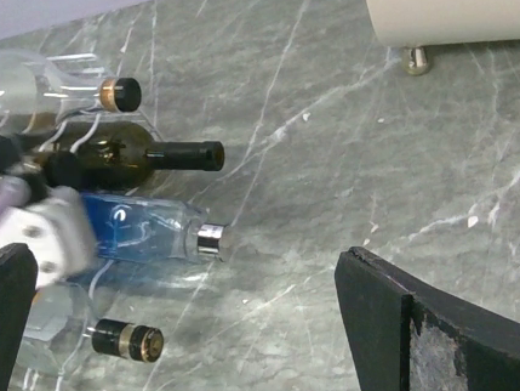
[request] Must the end effector translate rightward to align with the dark wine bottle seen at x=121, y=156?
[reply] Nope.
[request] How far must the jaws travel forward to reach the level of the translucent blue bottle seen at x=150, y=231? Round it. Answer in a sentence.
[reply] The forward offset of the translucent blue bottle seen at x=150, y=231 from the gripper's fingertips along the approach axis is 19 centimeters.
[request] For alignment with the translucent blue bottle seen at x=150, y=231, would you move the gripper left or right? Answer in a sentence.
[reply] To bring the tool in line with the translucent blue bottle seen at x=150, y=231, nudge it left.
[request] What is the depth gap between the gripper fingertips and the dark wine bottle seen at x=121, y=156, along the approach direction only? Round it. Answer in a sentence.
[reply] To be level with the dark wine bottle seen at x=121, y=156, the gripper must still advance 29 centimeters.
